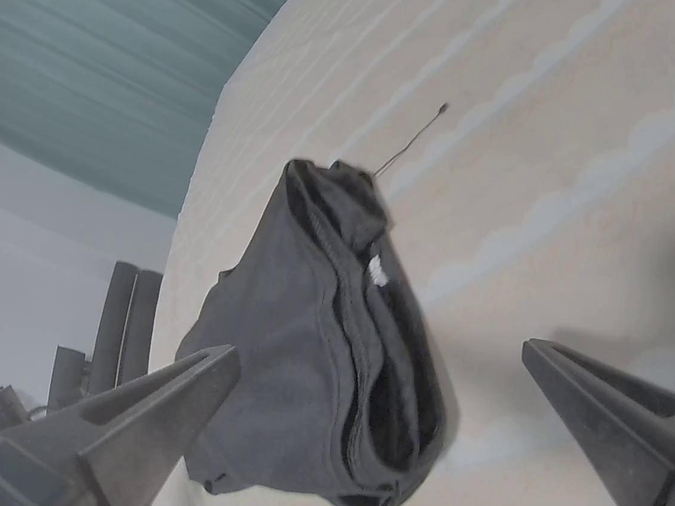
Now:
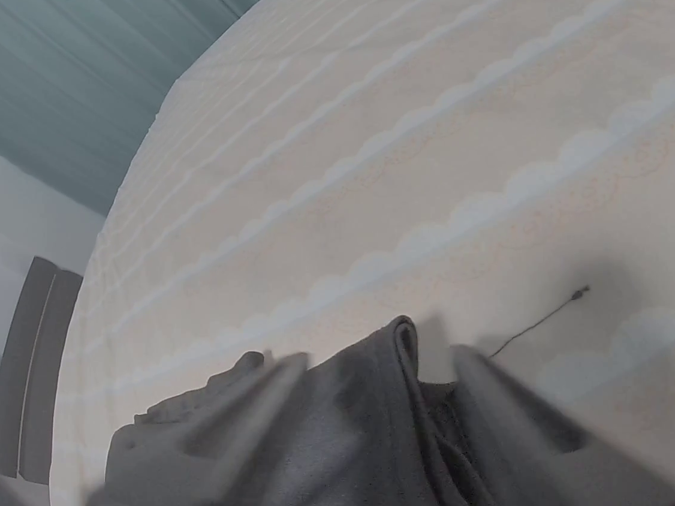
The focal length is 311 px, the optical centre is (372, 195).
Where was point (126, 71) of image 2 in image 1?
[178, 85]
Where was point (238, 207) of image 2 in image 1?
[285, 141]
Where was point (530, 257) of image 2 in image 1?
[424, 102]
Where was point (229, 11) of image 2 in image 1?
[260, 17]
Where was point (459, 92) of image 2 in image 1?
[402, 35]
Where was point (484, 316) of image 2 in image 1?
[402, 135]
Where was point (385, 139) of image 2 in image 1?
[364, 73]
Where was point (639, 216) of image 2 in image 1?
[478, 65]
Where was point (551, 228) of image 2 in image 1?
[435, 86]
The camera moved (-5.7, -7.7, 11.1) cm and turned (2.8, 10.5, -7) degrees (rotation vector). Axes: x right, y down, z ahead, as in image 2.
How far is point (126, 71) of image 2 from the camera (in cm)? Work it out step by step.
Match in image 1: (178, 85)
Lens distortion: too large to triangulate
Estimated depth ≈ 121.4 cm
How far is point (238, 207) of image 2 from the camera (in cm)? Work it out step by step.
Match in image 1: (285, 141)
Lens distortion: too large to triangulate
Estimated depth ≈ 25.2 cm
